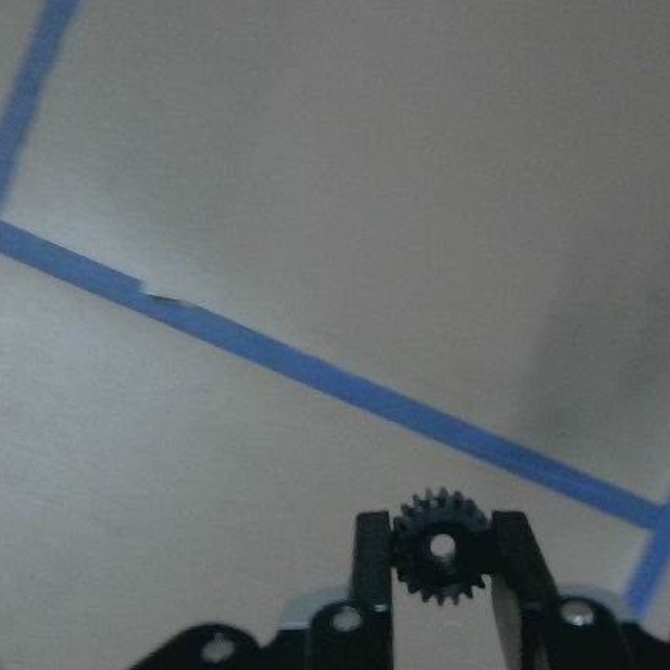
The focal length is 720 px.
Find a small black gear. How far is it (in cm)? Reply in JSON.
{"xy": [440, 530], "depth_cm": 14.6}
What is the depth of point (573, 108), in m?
0.23
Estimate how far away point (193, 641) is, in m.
0.11
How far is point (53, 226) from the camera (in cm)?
23.3
